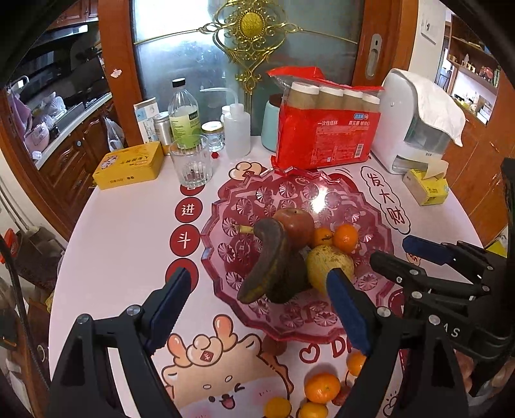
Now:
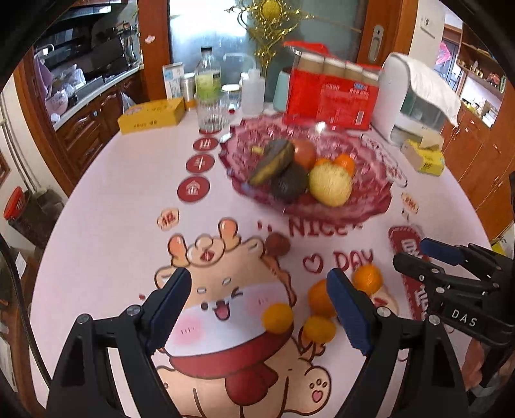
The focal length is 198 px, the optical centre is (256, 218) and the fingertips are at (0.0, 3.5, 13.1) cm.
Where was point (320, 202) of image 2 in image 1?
[318, 291]
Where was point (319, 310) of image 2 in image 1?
[314, 398]
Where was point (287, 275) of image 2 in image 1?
[284, 368]
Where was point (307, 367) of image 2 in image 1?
out of view
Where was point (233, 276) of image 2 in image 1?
[234, 374]
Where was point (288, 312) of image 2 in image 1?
[286, 403]
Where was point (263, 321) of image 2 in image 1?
[264, 413]
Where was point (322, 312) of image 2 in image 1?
[317, 400]
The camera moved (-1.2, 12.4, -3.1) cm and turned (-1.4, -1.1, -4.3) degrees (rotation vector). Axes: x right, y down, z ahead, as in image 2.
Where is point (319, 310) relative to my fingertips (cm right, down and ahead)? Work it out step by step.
Same point in image 1: (314, 398)
Lens distortion: too large to triangulate
Estimated depth ≈ 19.0 cm
Right of the camera ≈ 6.8 cm
Down from the camera ≈ 10.0 cm
Offset = (right, down, depth) - fingertips = (6.8, 10.0, 19.0) - (0.0, 3.5, 13.1) = (6.8, 6.5, 5.9) cm
Between the fingers? no
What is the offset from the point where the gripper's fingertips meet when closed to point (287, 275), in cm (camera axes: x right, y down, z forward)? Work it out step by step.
Same point in image 1: (284, 368)
Lens distortion: too large to triangulate
Estimated depth ≈ 23.8 cm
Right of the camera ≈ 3.9 cm
Down from the camera ≈ 7.1 cm
Offset = (right, down, depth) - fingertips = (3.9, 7.1, 23.8) - (0.0, 3.5, 13.1) = (3.9, 3.6, 10.7) cm
Between the fingers? no
